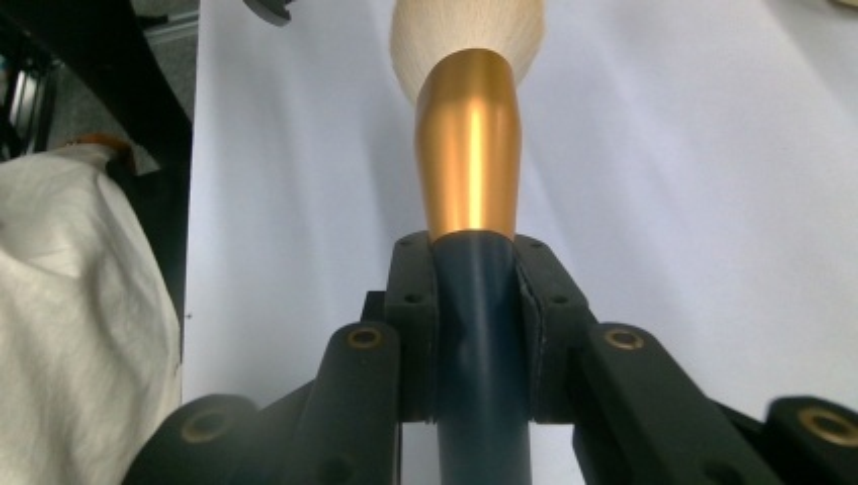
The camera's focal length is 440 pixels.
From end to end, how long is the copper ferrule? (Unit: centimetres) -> approximately 3.7 cm
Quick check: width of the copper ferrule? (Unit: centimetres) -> approximately 2.2 cm
